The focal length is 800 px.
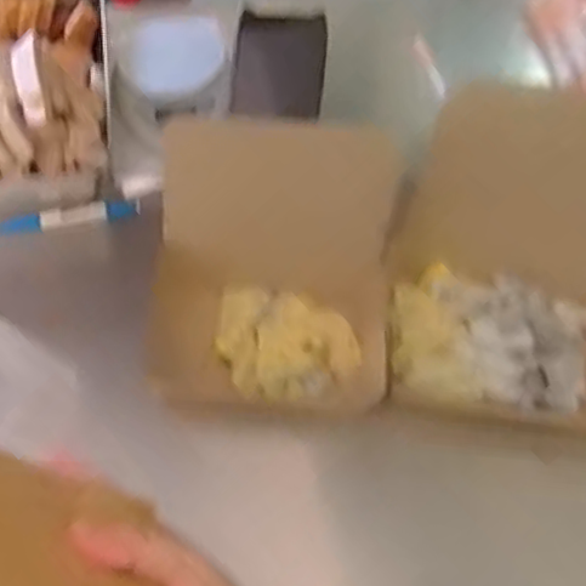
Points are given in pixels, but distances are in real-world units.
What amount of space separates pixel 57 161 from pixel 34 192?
3.6 centimetres

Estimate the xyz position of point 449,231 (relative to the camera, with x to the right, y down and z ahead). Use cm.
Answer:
(13.1, -5.3, 70.5)

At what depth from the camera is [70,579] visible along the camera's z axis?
332 mm

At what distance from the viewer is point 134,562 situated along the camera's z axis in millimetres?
351

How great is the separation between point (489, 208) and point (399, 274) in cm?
9.2

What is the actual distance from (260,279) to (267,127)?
129 mm

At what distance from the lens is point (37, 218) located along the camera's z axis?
722mm

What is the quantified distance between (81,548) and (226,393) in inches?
12.49

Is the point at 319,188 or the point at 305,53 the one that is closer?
the point at 319,188

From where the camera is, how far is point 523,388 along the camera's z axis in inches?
27.02

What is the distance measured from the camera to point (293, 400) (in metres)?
0.654

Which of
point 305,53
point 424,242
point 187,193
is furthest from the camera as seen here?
point 305,53

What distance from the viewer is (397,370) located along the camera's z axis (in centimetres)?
67.5

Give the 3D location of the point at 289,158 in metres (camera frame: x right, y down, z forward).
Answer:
(-0.004, -0.105, 0.627)

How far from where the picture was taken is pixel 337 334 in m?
0.682

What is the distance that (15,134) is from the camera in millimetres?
683

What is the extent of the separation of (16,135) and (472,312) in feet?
1.403

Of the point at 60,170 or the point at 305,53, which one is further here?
the point at 305,53

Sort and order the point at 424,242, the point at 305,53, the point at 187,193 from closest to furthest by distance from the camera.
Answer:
1. the point at 187,193
2. the point at 424,242
3. the point at 305,53

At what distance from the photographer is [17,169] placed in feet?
2.258

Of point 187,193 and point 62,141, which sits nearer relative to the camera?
point 187,193

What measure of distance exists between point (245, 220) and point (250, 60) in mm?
313

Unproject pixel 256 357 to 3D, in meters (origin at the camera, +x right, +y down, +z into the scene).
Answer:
(-0.030, 0.052, 0.642)
